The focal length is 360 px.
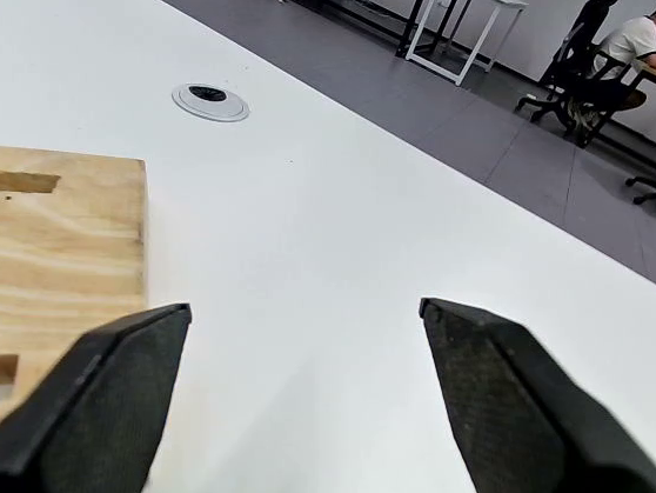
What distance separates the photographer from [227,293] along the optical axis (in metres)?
0.182

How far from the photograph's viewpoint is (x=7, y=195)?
151 millimetres

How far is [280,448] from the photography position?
0.137 meters

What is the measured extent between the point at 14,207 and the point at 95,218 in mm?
31

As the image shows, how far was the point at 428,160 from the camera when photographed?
0.359 metres

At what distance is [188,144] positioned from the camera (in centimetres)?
26.6

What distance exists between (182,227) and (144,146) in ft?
0.278

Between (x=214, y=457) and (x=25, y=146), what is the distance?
0.213m

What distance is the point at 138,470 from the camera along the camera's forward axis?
0.224 feet

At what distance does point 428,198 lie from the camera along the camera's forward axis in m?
0.312

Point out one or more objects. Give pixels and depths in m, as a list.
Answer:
- board [40, 230]: 0.144 m

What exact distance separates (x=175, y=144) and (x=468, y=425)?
25.9cm

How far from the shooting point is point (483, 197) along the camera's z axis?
34.1 centimetres

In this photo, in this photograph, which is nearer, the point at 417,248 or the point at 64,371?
the point at 64,371

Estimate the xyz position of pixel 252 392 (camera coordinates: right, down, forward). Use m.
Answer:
(-0.033, 0.064, 0.150)

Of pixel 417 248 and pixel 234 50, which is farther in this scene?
pixel 234 50

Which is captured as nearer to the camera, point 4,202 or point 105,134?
point 4,202

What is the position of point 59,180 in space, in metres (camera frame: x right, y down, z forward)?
(-0.125, -0.031, 0.165)
